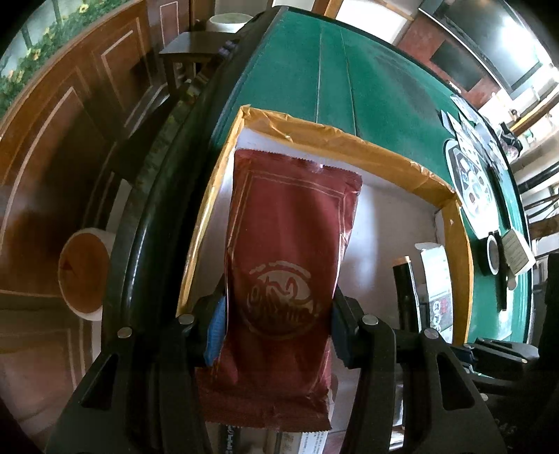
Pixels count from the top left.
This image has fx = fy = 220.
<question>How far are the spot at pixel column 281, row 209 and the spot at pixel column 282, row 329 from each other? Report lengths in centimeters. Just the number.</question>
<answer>5.9</answer>
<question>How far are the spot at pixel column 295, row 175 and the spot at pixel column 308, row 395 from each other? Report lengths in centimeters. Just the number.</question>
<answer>12.3</answer>
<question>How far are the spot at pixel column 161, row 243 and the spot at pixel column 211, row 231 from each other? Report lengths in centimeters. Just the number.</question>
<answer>3.7</answer>
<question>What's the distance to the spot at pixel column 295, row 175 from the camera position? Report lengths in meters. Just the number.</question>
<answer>0.115</answer>
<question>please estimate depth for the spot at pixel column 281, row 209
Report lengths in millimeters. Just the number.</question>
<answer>107</answer>
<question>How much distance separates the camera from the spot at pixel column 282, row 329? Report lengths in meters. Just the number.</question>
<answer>0.096</answer>
